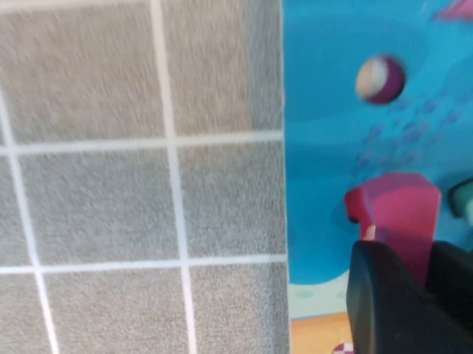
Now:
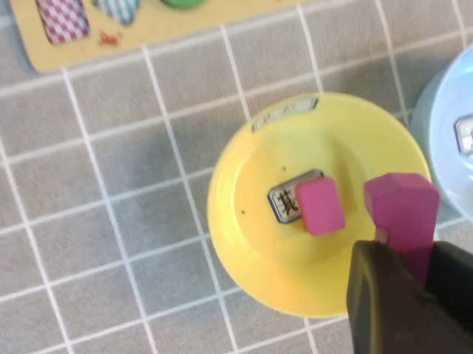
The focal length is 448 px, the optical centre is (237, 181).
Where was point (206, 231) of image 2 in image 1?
out of view
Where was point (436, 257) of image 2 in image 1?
on the gripper
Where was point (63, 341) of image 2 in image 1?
out of view
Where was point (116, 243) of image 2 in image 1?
out of view
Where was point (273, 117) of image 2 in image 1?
out of view
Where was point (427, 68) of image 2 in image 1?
out of view
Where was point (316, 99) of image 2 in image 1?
out of view
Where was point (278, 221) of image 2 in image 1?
out of view
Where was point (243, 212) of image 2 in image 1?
out of view
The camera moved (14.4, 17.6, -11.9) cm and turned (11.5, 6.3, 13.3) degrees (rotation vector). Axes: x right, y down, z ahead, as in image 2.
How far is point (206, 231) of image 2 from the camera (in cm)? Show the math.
Match in image 1: out of view, so can't triangulate
Depth by eye ≈ 27.6 cm
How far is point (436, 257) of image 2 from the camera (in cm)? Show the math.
Match in image 1: it moves with the camera, so can't triangulate
Depth by eye ≈ 10.3 cm
